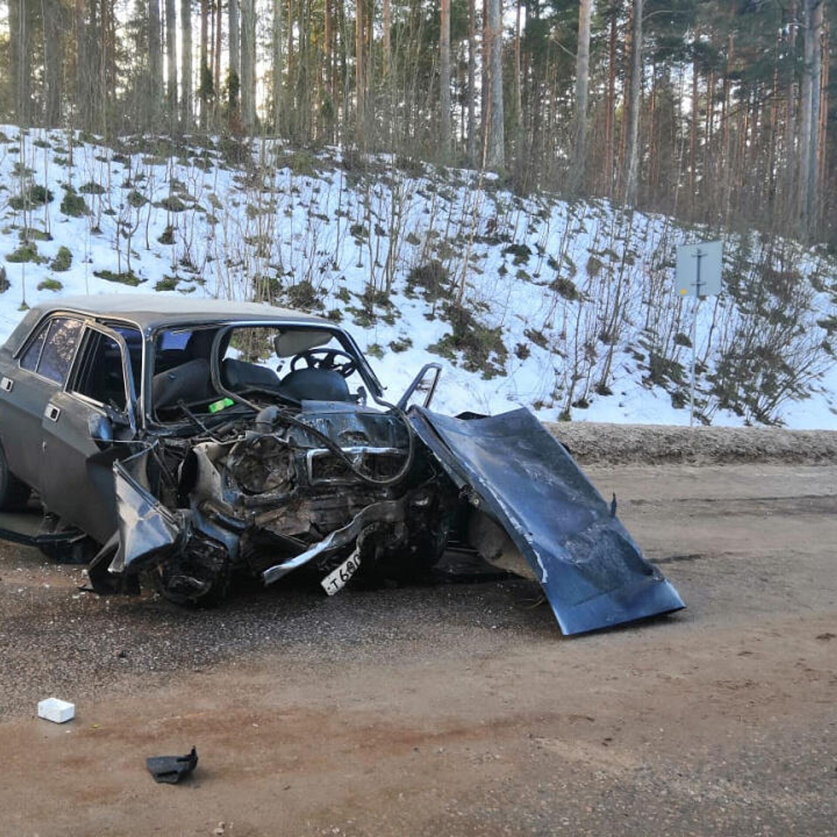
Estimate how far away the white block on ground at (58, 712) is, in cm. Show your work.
Edges: (37, 705), (75, 716)
True size ~ 15.6 cm
Size in pixels = sqrt((75 - 37)**2 + (716 - 705)**2) = 40 px
Focal length ~ 850 px
Depth = focal length * true size / size in pixels = 850 * 15.6 / 40 = 331.5 cm
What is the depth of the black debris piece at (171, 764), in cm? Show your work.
Edges: (146, 770), (198, 758)
True size ~ 18.5 cm
Size in pixels = sqrt((198 - 146)**2 + (770 - 758)**2) = 53 px
Depth = focal length * true size / size in pixels = 850 * 18.5 / 53 = 296.7 cm
